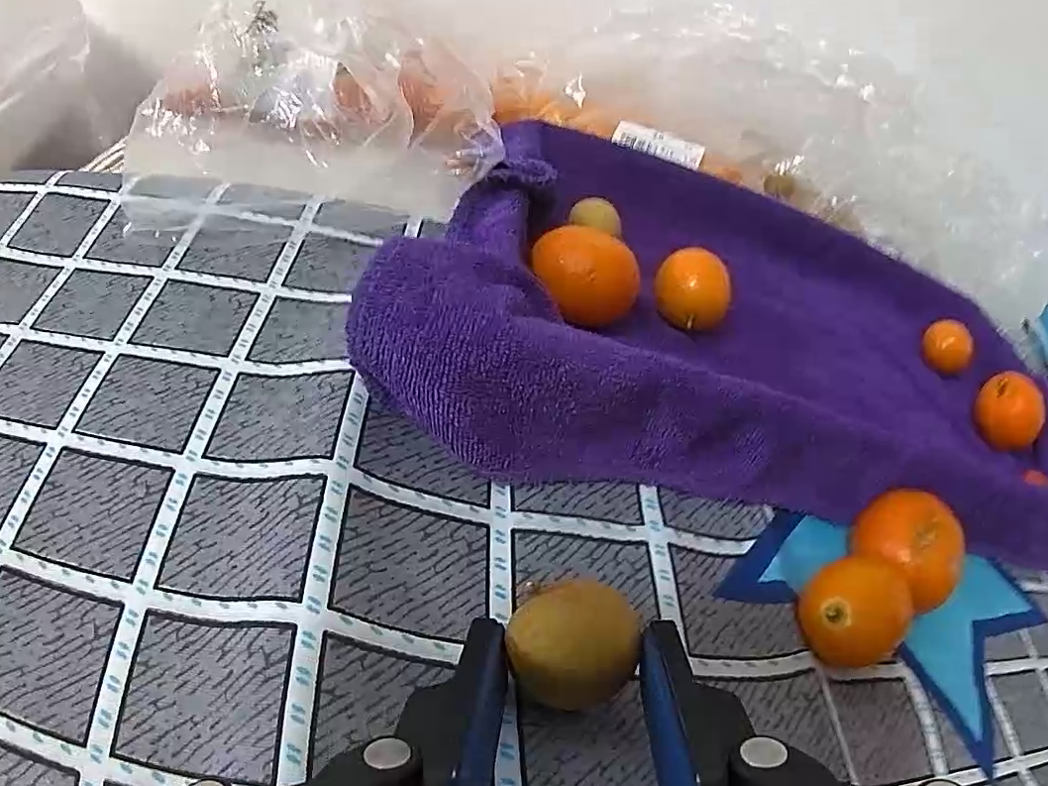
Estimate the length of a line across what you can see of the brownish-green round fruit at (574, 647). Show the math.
Physical size ≈ 2.7 cm
Endpoints: (574, 578), (574, 712)
Size in pixels = 712 − 578 = 134 px
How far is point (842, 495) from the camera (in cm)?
18.1
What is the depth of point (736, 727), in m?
0.08
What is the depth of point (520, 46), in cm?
37.0
